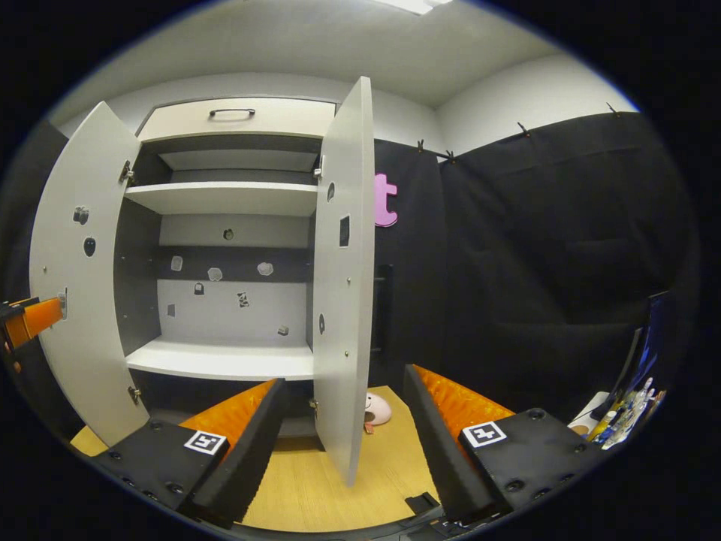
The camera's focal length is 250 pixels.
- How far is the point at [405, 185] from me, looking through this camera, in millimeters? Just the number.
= 1200
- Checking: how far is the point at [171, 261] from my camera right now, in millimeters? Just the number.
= 633
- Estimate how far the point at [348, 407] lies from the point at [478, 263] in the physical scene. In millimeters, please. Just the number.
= 1152
